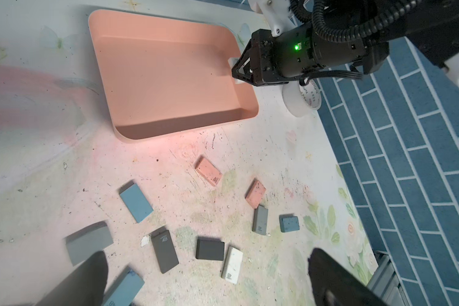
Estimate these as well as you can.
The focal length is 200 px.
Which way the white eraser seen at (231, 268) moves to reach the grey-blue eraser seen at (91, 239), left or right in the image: left.
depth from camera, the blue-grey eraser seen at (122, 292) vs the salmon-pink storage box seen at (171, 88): closer
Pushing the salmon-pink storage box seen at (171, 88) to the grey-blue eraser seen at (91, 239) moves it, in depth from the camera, closer
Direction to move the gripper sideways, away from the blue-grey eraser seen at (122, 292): right.
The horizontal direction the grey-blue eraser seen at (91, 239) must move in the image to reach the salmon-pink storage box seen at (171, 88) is right.
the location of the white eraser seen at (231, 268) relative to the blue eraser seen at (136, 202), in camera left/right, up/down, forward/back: 13.4 centimeters to the right, 11.1 centimeters down and 4.6 centimeters forward
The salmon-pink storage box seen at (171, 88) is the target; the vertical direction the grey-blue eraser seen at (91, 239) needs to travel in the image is up.
